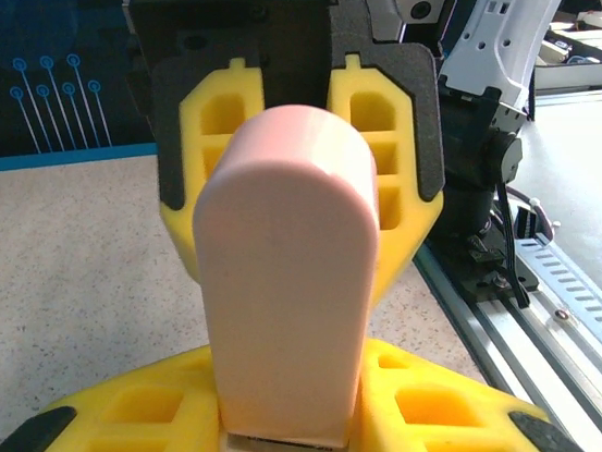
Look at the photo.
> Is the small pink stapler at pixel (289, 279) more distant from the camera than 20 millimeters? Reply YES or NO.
YES.
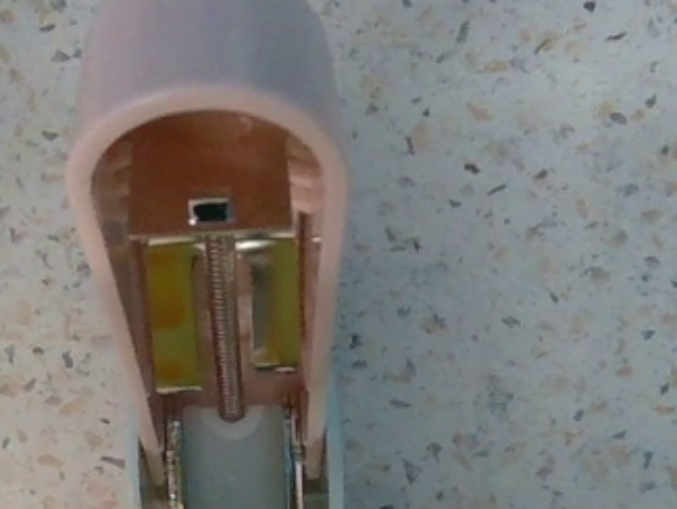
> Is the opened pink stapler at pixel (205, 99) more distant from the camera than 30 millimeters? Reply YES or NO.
YES.
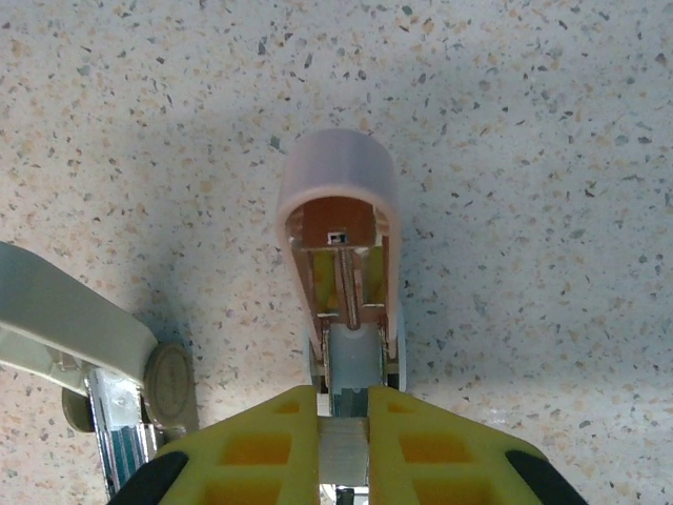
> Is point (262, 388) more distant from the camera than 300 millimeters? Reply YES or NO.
NO.
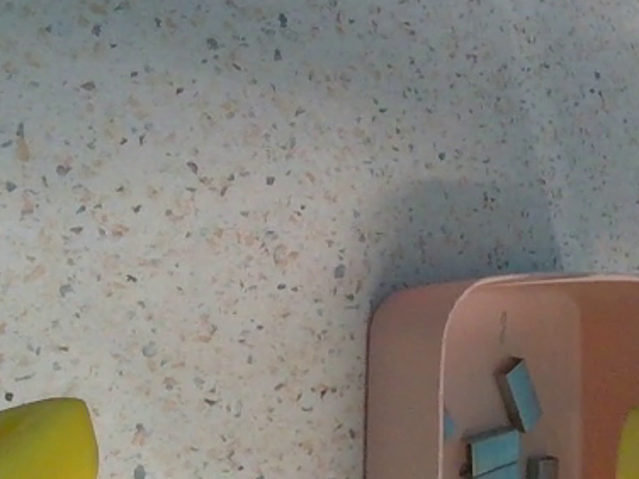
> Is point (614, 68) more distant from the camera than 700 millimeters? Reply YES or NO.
NO.
